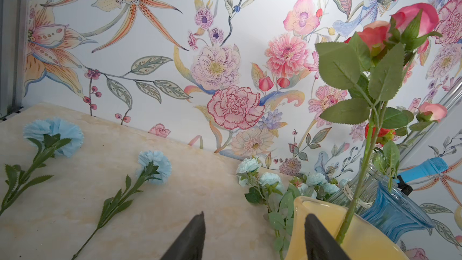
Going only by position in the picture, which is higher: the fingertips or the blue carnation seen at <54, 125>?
the blue carnation seen at <54, 125>
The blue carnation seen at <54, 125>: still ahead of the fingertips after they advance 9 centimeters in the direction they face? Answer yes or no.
yes
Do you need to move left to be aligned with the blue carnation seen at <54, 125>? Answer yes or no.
yes
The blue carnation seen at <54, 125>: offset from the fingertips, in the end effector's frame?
32.8 centimeters to the left, 5.0 centimeters down and 19.9 centimeters forward
